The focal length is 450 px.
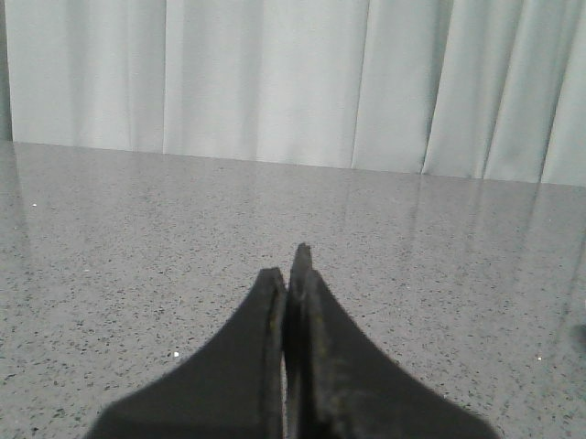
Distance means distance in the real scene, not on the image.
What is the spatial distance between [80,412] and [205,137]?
560 mm

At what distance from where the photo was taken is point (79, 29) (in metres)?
0.681

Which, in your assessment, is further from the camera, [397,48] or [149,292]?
[397,48]

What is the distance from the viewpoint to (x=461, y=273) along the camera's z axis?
1.306 feet

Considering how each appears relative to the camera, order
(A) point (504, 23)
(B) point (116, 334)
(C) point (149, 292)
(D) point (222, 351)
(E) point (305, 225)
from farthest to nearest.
(A) point (504, 23) > (E) point (305, 225) > (C) point (149, 292) > (B) point (116, 334) > (D) point (222, 351)

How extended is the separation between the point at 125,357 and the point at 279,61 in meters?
0.537

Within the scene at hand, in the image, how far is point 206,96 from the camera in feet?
2.346

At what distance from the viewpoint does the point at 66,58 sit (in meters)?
0.695

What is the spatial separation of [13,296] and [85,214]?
167mm

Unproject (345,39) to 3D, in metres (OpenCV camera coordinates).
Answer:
(0.078, -0.240, 0.679)

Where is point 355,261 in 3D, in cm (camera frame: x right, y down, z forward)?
(5.6, 5.6, 40.6)

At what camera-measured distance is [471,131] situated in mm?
715

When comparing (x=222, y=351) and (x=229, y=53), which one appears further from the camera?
(x=229, y=53)

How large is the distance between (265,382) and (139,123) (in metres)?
0.723

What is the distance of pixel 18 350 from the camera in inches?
10.18

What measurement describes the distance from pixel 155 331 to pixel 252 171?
1.382 feet

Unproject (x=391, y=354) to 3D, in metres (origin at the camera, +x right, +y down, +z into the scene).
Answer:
(0.060, 0.096, 0.279)

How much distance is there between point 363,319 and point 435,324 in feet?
0.164

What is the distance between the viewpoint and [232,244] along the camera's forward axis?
422 mm

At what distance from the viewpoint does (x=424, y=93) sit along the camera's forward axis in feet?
2.298

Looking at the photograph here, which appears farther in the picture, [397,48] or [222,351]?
[397,48]

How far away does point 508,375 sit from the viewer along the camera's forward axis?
0.268m

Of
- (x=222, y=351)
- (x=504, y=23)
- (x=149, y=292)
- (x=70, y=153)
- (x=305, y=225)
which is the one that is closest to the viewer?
(x=222, y=351)
